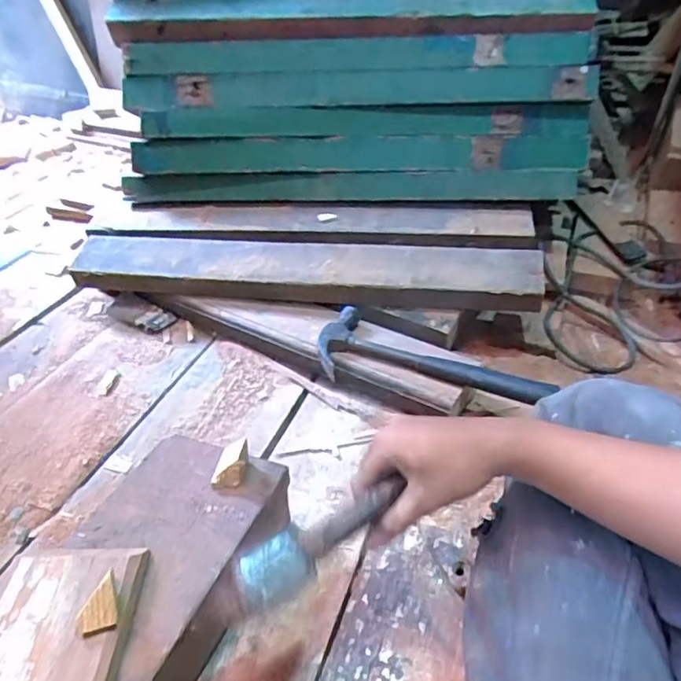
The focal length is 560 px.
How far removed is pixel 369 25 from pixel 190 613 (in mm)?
893

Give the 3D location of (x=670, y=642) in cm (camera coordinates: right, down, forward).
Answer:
(21.4, 19.6, 36.6)

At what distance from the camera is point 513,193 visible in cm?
91.7

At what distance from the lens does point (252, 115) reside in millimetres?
961

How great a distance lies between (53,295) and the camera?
1039mm

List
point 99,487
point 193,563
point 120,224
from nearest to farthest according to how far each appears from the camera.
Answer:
1. point 193,563
2. point 99,487
3. point 120,224

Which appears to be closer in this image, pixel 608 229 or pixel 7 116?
pixel 608 229

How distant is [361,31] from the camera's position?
932 mm

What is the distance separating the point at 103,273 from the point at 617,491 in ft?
2.771

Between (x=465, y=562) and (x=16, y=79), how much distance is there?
2.119m

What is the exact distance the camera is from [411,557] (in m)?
0.588

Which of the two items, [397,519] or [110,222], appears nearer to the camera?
[397,519]

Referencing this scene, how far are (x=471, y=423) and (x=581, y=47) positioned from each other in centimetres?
76.5

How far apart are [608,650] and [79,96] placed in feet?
6.842

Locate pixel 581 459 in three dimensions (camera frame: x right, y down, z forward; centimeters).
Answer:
(15.5, 7.7, 36.3)

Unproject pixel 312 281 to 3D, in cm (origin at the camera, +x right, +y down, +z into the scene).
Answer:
(-4.2, -9.0, 85.7)

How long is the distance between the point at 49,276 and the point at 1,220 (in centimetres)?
37.8

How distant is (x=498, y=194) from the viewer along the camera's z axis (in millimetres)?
926

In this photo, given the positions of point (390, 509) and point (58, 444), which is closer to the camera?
point (390, 509)

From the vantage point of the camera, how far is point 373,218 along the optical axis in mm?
943

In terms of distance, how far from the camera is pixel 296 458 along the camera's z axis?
70.2 centimetres

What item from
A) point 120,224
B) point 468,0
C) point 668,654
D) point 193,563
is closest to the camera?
point 668,654

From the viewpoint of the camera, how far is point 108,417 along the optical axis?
77.4cm
